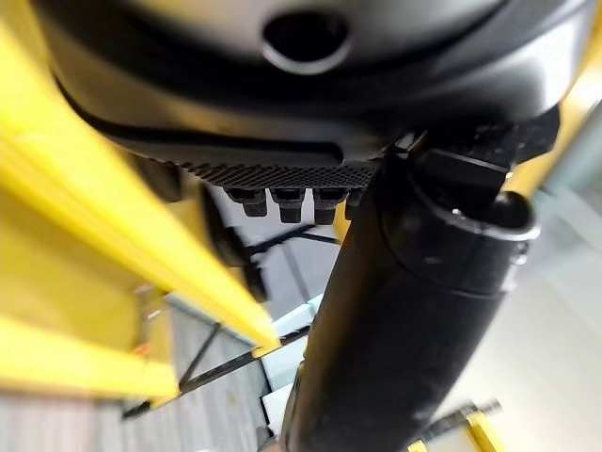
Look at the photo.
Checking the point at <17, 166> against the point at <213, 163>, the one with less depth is the point at <213, 163>.
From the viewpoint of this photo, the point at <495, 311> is 6.5 cm away.
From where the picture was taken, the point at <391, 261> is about 6.4 cm away.
